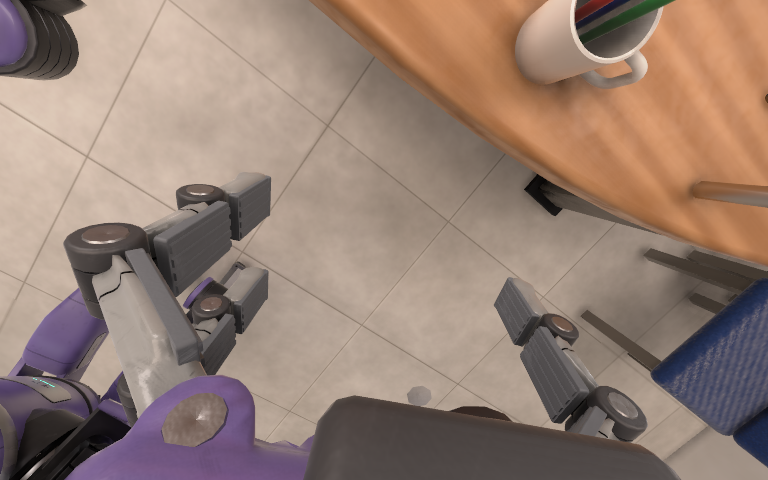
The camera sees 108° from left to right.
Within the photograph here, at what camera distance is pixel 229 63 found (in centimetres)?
94.2

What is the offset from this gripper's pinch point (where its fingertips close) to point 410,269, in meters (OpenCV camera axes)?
(0.112, 0.113, 1.062)

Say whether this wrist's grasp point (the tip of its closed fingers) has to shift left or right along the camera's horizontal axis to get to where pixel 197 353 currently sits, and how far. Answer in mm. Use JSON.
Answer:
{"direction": "left", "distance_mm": 37}

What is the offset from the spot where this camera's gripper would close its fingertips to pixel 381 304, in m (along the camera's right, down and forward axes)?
(-0.013, 0.273, 1.101)

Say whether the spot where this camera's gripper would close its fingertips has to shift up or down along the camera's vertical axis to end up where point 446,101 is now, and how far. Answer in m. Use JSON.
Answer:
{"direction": "up", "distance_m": 0.183}

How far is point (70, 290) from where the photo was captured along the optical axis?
1127 mm

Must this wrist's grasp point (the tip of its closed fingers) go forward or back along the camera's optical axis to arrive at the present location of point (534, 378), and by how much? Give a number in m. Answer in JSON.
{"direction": "back", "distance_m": 0.037}

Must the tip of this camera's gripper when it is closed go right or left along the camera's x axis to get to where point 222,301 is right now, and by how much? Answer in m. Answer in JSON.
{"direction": "left", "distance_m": 0.076}

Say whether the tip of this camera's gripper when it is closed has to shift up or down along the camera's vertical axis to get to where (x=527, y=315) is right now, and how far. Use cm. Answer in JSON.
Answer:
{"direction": "down", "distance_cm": 2.0}

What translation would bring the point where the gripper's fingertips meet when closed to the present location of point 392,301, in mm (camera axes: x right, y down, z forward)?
(36, 259, 1101)

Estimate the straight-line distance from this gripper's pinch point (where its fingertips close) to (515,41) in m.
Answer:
0.319

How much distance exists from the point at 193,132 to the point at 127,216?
0.419 meters

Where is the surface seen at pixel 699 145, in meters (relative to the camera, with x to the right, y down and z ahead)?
(0.409, -0.122, 0.364)

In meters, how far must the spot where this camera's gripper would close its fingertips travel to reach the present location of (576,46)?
0.253

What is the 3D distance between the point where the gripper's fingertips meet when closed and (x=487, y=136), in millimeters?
296

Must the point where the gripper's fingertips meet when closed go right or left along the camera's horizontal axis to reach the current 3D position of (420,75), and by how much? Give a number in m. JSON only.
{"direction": "right", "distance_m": 0.040}

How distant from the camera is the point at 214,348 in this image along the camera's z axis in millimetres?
112

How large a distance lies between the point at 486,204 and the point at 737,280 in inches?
33.66

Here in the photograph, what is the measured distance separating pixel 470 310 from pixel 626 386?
1043 millimetres

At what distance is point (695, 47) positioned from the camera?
0.329m
